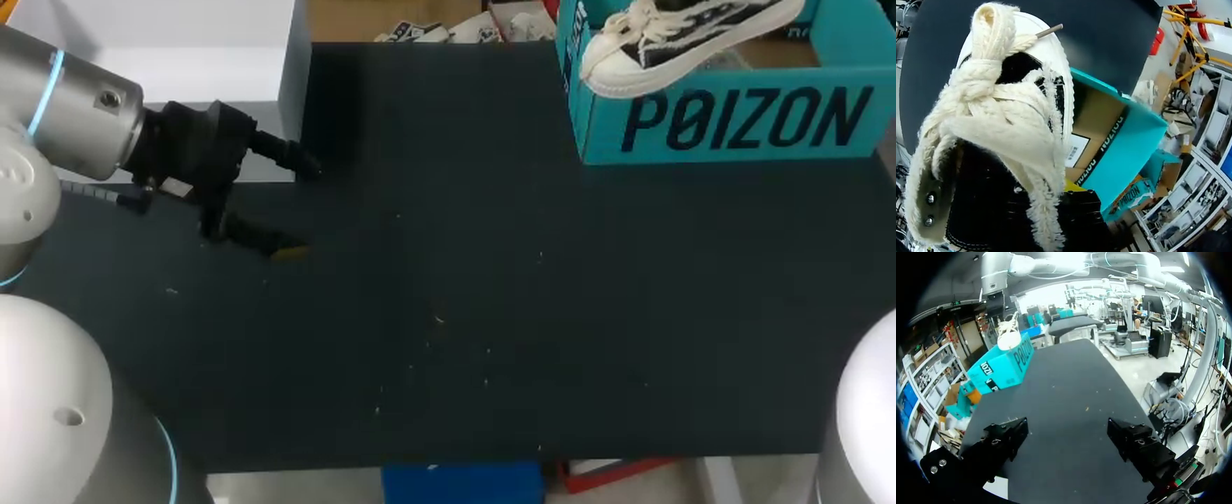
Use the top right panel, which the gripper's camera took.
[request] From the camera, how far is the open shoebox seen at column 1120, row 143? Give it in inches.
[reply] 14.0
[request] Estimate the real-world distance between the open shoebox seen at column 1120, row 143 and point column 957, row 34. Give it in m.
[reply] 0.492
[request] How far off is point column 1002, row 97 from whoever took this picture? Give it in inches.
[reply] 2.4
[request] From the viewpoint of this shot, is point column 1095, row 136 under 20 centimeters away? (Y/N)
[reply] N
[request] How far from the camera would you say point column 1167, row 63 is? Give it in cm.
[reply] 119.1
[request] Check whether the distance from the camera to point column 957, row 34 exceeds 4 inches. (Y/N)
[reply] Y
